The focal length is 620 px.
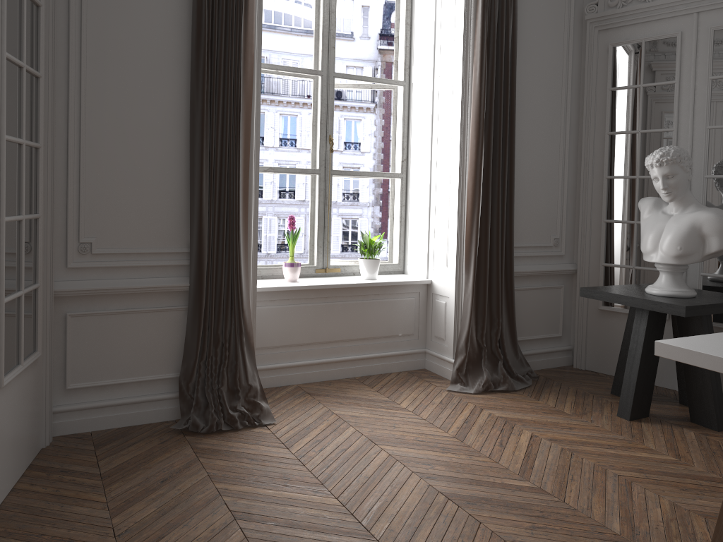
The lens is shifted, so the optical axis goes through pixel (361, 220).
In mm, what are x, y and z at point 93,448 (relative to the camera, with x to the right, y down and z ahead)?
(-1350, 1150, 3145)

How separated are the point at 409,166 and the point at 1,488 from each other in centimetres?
344

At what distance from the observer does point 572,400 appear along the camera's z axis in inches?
162

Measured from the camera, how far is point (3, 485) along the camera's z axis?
2.59 m

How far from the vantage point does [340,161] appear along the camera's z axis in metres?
7.79

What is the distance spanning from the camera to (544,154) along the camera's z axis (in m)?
4.82

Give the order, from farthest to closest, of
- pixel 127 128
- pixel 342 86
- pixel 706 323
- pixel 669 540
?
pixel 342 86 > pixel 706 323 > pixel 127 128 > pixel 669 540

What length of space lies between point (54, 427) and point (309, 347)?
1.66 metres

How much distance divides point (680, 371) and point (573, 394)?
27.0 inches

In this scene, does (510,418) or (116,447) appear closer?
(116,447)

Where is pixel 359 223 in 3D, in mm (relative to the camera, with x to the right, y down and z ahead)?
(-22, 38, 7898)

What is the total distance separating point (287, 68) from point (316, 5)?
62 centimetres

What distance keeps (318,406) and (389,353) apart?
0.91m

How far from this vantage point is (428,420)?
12.0ft

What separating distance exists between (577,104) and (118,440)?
4010mm

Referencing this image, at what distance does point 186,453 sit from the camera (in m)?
3.12

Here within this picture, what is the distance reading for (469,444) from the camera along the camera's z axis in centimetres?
333

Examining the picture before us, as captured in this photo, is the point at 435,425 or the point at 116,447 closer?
the point at 116,447

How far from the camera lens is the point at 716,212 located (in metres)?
3.67

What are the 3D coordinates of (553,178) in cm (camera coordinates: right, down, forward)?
(150, -32, 487)

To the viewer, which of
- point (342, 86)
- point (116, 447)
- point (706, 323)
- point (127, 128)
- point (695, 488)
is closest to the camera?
point (695, 488)

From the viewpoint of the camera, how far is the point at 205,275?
11.6ft
